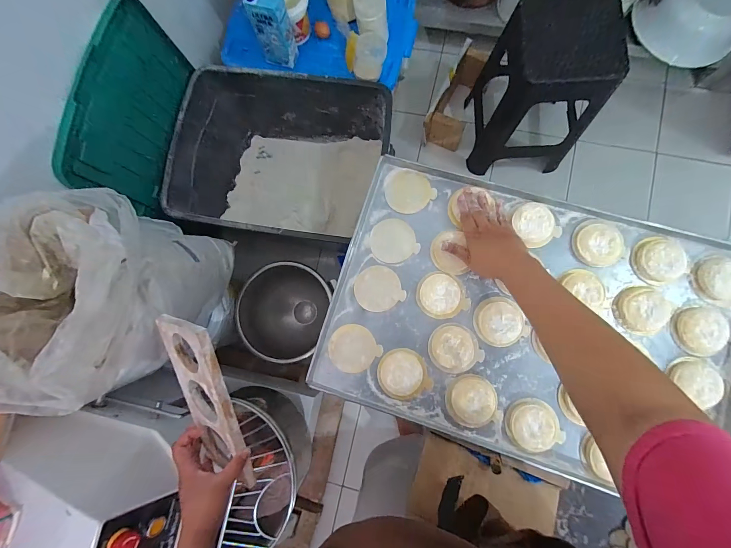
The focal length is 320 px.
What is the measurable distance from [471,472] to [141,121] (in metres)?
1.23

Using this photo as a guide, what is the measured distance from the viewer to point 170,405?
2.429 feet

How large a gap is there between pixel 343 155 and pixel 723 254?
1.09 m

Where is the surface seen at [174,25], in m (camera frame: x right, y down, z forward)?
(-0.591, -0.771, 0.994)

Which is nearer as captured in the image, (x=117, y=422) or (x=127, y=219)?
(x=117, y=422)

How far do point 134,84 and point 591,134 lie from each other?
5.472 feet

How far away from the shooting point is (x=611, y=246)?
1.643 ft

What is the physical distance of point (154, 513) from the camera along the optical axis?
51.2cm

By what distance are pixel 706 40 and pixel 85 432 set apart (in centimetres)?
212.3

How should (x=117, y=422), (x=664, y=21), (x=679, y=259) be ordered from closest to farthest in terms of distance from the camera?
1. (x=679, y=259)
2. (x=117, y=422)
3. (x=664, y=21)

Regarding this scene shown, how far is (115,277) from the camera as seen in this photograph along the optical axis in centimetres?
54.9

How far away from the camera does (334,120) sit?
3.904 feet

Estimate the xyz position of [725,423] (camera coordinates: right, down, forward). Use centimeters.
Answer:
(53.5, 22.3, 47.6)

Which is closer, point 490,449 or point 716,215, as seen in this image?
point 490,449

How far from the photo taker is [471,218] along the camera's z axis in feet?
1.69

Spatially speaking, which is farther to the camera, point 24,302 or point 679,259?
point 24,302

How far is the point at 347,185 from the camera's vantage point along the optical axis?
4.129 feet

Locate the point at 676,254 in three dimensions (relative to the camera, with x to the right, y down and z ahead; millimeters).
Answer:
(475, -30, 489)

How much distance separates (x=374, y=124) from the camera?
1.09 meters

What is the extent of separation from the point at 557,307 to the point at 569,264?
0.555 ft

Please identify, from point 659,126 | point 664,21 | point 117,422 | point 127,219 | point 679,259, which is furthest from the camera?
point 659,126

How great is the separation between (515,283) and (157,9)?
124.2 centimetres

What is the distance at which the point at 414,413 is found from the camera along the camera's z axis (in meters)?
0.50
